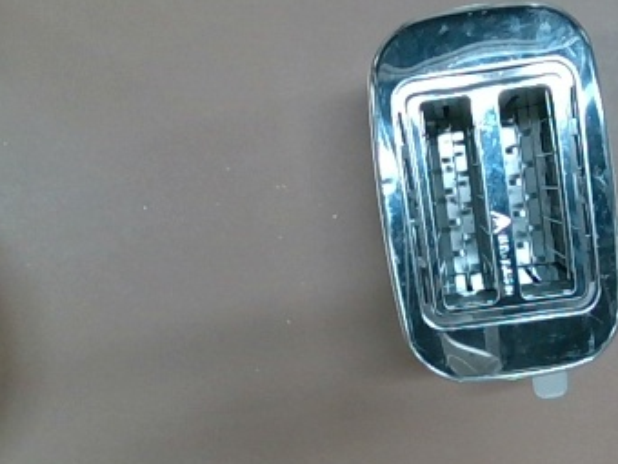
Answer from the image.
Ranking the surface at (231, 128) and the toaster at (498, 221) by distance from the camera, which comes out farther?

surface at (231, 128)

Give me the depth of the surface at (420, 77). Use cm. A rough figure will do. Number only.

46

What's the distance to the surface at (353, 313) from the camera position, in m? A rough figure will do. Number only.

0.66

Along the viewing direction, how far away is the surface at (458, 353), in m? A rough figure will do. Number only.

0.47

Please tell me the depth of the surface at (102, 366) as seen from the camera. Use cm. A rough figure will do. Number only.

71

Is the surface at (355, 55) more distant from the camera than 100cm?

no

